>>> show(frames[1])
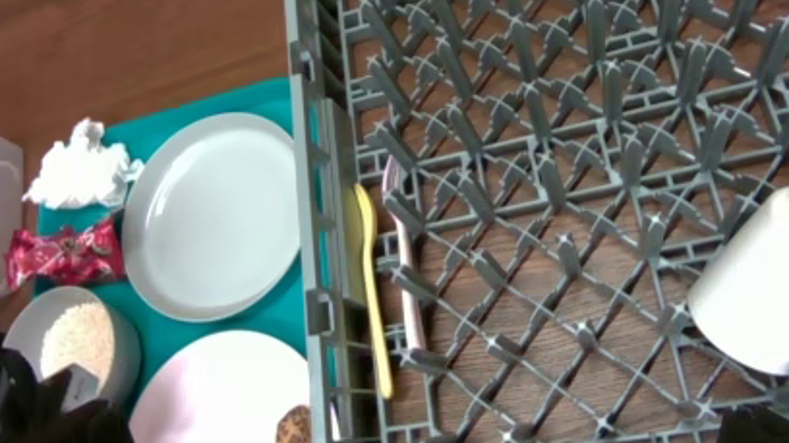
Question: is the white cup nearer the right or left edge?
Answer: right

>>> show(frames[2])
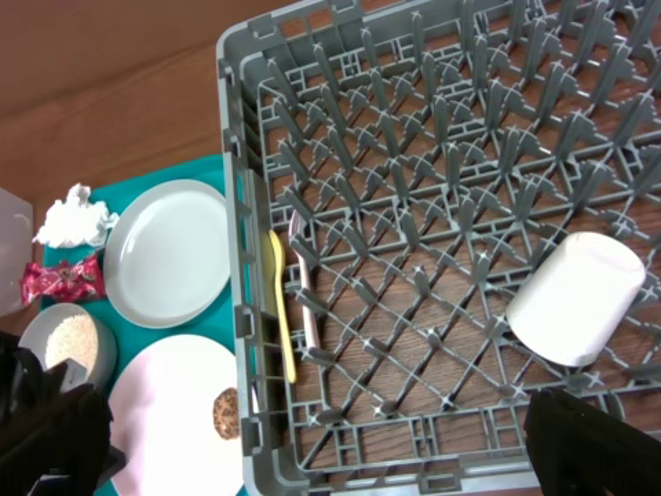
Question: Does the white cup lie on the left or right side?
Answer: right

